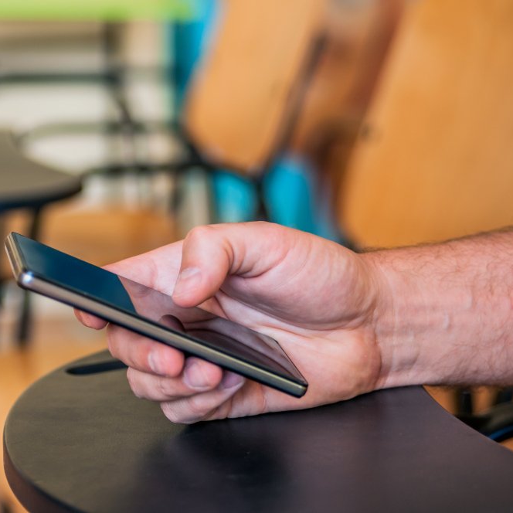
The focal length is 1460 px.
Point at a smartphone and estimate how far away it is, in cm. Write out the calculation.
Location: (153, 314)
Opposite edges: (7, 251), (306, 381)
Size in the image = √((306 − 7)² + (381 − 251)²) = 326 px
Real size ≈ 13.5 cm
Distance from the camera = focal length × real size / size in the image = 1460 × 13.5 / 326 = 60.5 cm
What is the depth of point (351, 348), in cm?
68.4
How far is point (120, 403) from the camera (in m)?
0.651
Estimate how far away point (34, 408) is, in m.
0.644
